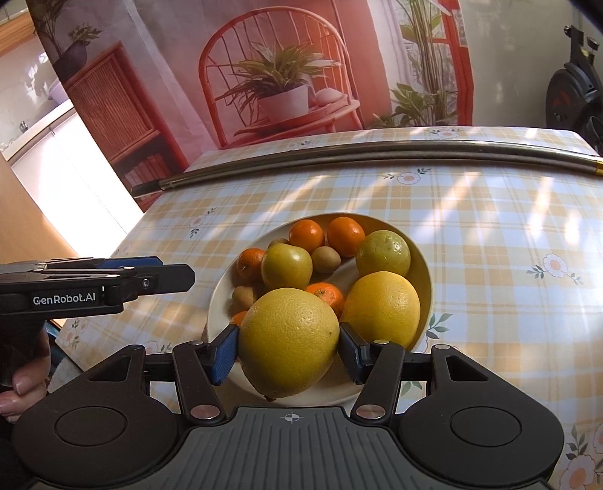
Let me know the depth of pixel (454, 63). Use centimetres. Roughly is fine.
63
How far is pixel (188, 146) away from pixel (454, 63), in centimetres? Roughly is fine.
90
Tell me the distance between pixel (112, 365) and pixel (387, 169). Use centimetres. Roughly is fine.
39
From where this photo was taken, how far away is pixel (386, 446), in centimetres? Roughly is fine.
5
